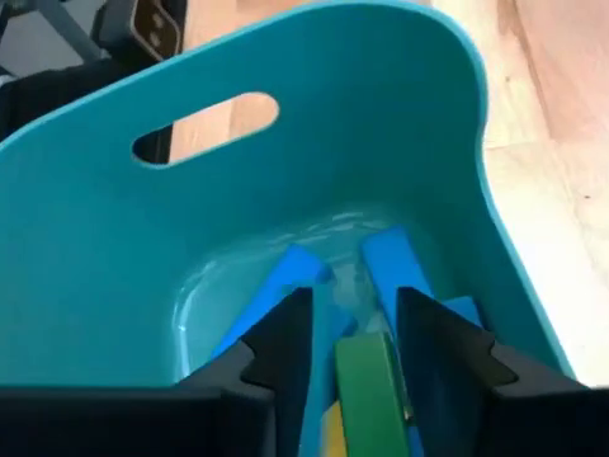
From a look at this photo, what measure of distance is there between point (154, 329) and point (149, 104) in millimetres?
122

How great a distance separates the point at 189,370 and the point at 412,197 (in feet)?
0.48

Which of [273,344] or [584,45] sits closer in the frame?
[273,344]

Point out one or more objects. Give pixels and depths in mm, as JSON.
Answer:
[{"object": "green block", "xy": [368, 375], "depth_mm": 165}]

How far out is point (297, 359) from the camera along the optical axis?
77 mm

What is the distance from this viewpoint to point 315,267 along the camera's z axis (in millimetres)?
202

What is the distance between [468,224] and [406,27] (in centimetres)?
7.1

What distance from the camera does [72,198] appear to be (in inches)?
6.58

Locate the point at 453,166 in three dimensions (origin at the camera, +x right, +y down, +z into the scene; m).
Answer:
(0.052, -0.022, 0.142)

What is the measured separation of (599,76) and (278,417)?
246 millimetres

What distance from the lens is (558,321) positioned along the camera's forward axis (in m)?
0.18

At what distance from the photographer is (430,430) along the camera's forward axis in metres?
0.08

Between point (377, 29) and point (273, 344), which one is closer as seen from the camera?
point (273, 344)

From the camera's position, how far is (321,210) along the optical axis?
21.5 centimetres

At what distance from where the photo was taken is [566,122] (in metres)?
0.21

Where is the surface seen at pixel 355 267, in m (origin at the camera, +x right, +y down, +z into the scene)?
(0.027, 0.020, 0.210)

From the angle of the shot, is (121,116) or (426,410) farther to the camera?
(121,116)

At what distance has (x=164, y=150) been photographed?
288 mm
